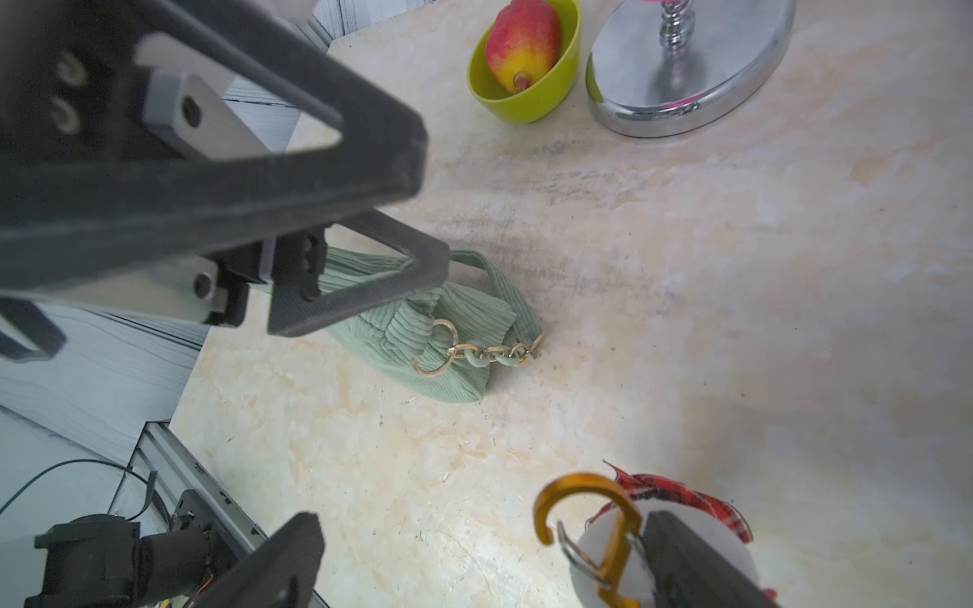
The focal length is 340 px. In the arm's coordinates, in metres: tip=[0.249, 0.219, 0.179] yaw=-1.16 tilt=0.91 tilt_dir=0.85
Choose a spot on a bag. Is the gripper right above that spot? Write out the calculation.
Bag: pixel (421, 327)
Going straight down, the gripper lands at: (530, 499)
Gap right in the image ≈ -0.073 m
Gap up in the image ≈ 0.079 m
Image right, in the arm's axes = (cos(yaw), sin(yaw)) = (cos(-1.16), sin(-1.16)) = (0.399, -0.917)
Image up, in the arm's axes = (-sin(yaw), cos(yaw)) = (0.917, 0.399)
Move = gap right × image right + gap up × image up = -0.073 × (0.399, -0.917) + 0.079 × (0.917, 0.399) = (0.043, 0.098) m
Goal = tip + move = (0.249, 0.219) + (0.043, 0.098) = (0.292, 0.317) m
Length of the move = √(0.043² + 0.098²) = 0.107 m
Lined up (within 0.02 m)? 0.107 ≥ 0.02, so no
